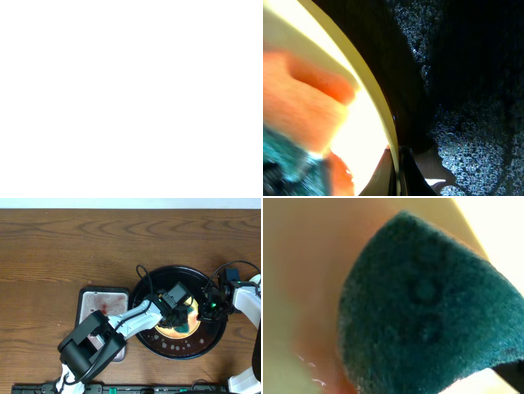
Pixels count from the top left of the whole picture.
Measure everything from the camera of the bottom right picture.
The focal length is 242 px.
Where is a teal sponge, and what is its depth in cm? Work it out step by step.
Pixel: (433, 320)
Edges: (346, 370), (496, 270)
Apparent size = sqrt((496 - 346)^2 + (370 - 270)^2) = 180 px
Real size: about 6.7 cm
Depth = focal length * real size / apparent size = 242 * 6.7 / 180 = 9.0 cm
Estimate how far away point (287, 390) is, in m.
0.086
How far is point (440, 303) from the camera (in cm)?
8.3
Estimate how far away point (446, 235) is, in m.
0.087
